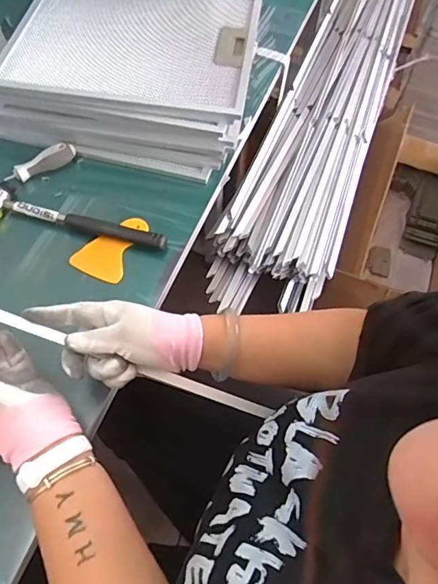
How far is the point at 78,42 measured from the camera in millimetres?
657

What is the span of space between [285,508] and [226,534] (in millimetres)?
45

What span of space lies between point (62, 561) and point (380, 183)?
107.3cm

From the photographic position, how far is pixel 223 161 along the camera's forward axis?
66.2cm

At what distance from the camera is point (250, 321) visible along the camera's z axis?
0.489 meters

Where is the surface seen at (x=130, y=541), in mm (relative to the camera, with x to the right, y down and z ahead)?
(-75, 212, 407)

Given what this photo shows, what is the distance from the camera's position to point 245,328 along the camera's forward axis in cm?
48.2

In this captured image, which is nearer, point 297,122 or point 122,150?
point 122,150

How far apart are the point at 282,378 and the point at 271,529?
0.609 feet

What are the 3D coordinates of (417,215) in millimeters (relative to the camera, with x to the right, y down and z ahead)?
(486, -188, 1150)

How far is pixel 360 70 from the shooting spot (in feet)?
3.168

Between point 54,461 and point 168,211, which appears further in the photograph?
point 168,211

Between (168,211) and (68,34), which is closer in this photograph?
(68,34)

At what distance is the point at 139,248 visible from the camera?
605mm

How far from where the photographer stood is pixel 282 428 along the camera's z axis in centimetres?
36.7

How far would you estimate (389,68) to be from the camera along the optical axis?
3.528ft

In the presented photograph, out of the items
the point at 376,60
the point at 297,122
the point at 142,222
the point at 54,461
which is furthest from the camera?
the point at 376,60

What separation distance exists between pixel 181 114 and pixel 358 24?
0.628m

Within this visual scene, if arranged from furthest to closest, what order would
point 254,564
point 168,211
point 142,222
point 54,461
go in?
1. point 168,211
2. point 142,222
3. point 54,461
4. point 254,564

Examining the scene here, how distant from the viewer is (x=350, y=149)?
931mm

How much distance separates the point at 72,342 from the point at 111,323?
0.040 metres

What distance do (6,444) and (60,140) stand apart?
0.439 meters

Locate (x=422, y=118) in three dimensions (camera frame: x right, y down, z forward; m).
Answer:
(0.665, -0.568, 1.529)
